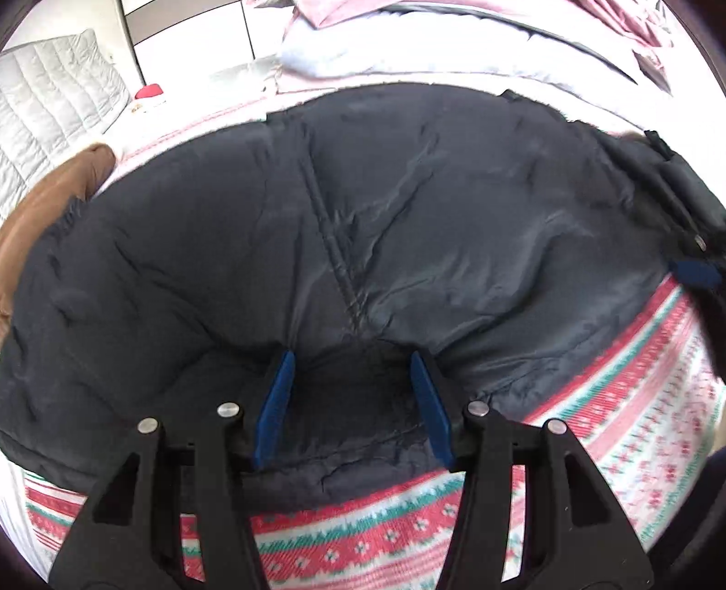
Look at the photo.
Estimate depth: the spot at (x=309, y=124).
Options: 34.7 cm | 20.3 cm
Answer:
20.3 cm
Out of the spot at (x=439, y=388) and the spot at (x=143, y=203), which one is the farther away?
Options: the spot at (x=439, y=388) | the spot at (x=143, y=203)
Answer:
the spot at (x=143, y=203)
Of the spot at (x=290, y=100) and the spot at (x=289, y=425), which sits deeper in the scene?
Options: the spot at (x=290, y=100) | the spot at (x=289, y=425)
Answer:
the spot at (x=290, y=100)
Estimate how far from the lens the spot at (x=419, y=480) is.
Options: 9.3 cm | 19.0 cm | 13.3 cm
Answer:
9.3 cm
